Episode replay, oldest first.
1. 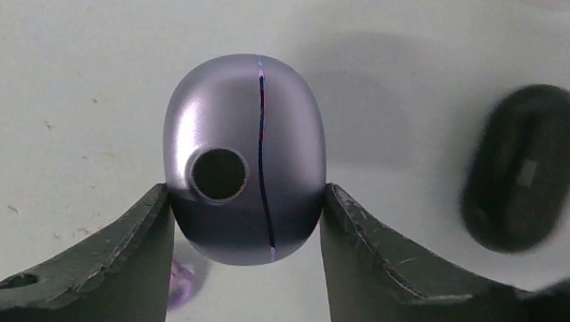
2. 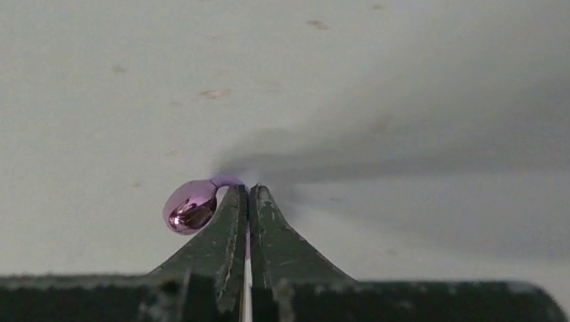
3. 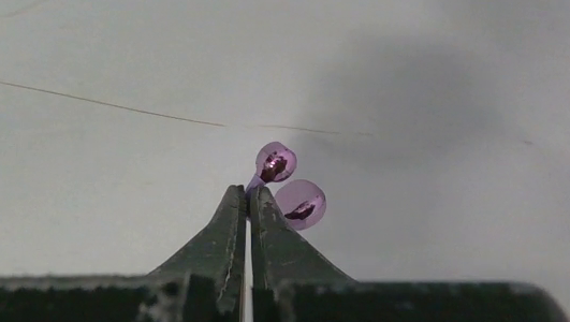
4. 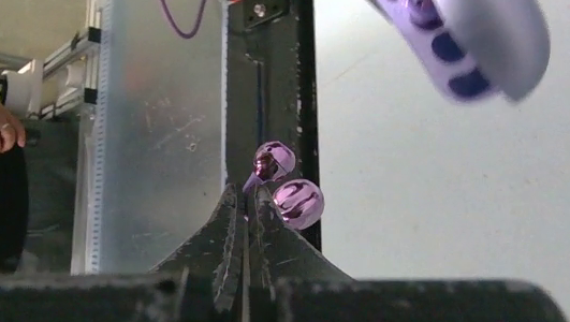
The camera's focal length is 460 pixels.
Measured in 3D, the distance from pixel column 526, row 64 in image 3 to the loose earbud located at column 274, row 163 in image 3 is 16.1 cm.
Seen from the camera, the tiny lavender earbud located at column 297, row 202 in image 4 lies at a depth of 15.1 cm.
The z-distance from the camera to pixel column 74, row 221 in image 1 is 17.5 cm.
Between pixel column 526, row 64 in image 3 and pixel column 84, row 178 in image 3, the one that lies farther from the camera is pixel column 526, row 64 in image 3.
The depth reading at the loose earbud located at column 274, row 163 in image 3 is 14.5 cm.
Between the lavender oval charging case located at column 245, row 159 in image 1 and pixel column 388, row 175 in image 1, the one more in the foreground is the lavender oval charging case located at column 245, row 159 in image 1.
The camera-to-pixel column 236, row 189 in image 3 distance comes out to 13.7 cm.
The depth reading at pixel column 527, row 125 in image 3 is 26.1 cm.
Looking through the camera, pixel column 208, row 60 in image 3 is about 15.4 cm away.
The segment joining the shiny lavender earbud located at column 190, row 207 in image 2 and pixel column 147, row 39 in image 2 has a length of 5.4 cm.
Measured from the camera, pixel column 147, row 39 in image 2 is 13.6 cm away.
